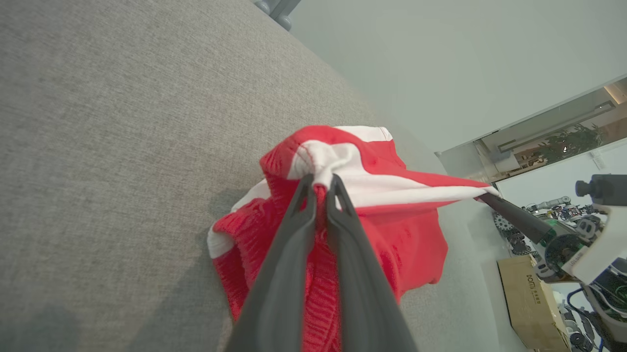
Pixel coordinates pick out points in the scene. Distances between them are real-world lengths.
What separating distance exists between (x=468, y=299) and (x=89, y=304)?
48.5 centimetres

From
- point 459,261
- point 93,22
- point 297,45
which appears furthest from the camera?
point 459,261

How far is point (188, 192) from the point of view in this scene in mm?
135

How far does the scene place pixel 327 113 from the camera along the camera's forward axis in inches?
10.94

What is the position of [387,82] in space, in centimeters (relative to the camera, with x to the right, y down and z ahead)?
(24.4, -28.4, 78.5)

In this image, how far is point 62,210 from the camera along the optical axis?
0.10 meters

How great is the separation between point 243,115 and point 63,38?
10.7cm

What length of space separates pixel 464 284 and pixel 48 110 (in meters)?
0.52

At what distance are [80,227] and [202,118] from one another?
88 mm

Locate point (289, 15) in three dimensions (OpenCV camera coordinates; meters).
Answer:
(-0.060, -0.383, 0.590)

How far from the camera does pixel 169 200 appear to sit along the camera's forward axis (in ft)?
0.42

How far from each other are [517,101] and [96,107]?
3.942 feet

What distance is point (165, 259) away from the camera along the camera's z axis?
0.383 ft

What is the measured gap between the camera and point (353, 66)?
728 mm

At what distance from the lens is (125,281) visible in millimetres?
103

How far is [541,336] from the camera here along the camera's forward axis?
1639 mm

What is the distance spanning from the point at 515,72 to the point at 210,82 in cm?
98.2

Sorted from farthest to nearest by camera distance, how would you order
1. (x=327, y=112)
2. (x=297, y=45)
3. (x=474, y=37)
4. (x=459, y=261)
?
(x=474, y=37) → (x=459, y=261) → (x=297, y=45) → (x=327, y=112)

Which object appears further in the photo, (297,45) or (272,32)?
(297,45)

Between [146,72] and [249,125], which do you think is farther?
[249,125]

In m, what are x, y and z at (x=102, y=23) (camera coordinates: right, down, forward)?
(-0.126, -0.087, 0.136)

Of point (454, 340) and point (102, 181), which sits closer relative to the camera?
point (102, 181)

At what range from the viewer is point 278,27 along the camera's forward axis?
0.30 metres
